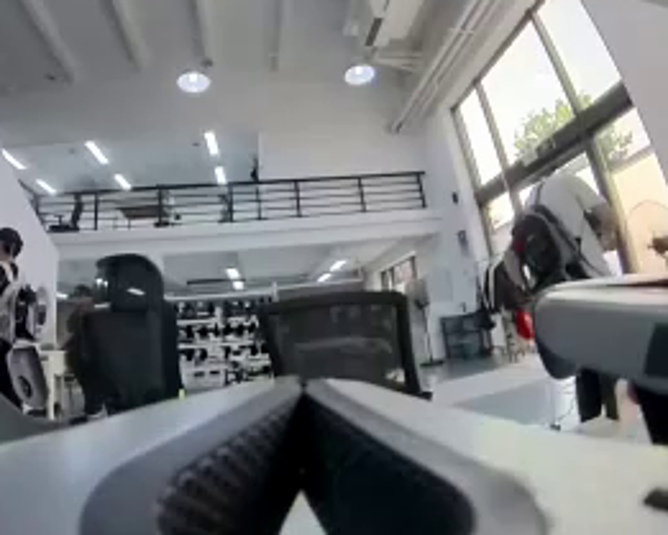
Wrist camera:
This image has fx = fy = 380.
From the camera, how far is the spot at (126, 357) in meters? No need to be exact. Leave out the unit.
1.1
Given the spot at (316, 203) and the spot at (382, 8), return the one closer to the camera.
spot at (382, 8)
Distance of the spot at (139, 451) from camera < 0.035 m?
No.
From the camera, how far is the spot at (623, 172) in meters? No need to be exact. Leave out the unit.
3.5
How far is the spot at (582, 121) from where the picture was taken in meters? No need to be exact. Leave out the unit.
3.8
